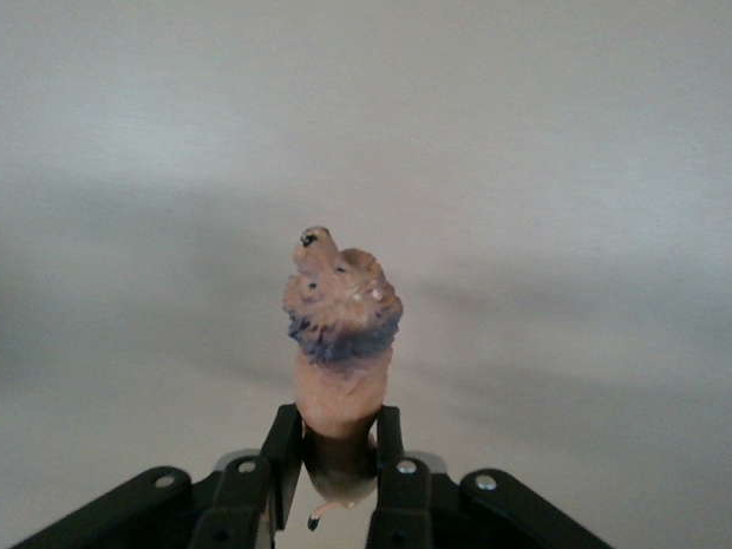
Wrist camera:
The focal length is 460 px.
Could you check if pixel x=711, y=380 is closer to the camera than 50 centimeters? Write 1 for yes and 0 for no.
1
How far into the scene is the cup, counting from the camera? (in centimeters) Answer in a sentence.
I can't see the cup here.
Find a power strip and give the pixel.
I'd need a view that shows the power strip, and this one doesn't.
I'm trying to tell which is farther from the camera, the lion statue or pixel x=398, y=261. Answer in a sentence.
Pixel x=398, y=261 sits farther back.
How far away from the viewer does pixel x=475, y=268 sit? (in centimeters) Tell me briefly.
26.2 centimeters from the camera.
